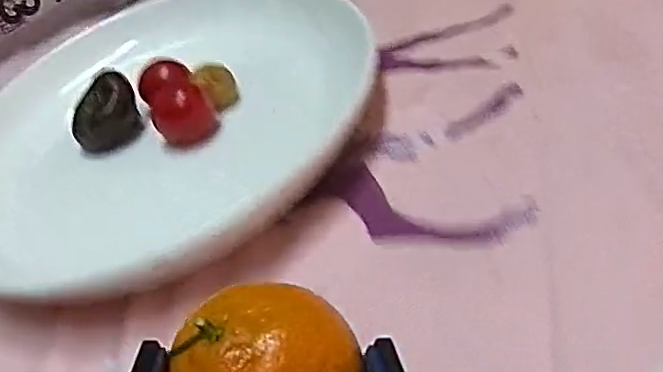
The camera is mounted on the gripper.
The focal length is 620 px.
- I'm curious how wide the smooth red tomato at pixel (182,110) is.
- approx. 32 mm
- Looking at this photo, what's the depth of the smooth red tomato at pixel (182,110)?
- approx. 305 mm
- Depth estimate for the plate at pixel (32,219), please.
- approx. 314 mm
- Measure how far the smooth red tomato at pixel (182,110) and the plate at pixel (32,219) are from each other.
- approx. 101 mm
